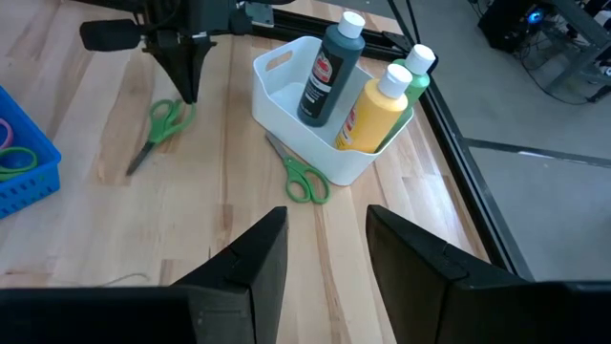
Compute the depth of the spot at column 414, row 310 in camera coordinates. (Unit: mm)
Approx. 76 millimetres.
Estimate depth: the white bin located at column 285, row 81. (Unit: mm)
Approx. 480 millimetres.
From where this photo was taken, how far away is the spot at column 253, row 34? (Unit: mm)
Approx. 557 millimetres.
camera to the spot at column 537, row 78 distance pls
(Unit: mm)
Approx. 2989 millimetres.
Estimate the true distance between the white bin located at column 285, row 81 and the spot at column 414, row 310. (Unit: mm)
Approx. 443 millimetres.
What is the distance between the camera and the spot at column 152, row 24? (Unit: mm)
Approx. 333 millimetres.
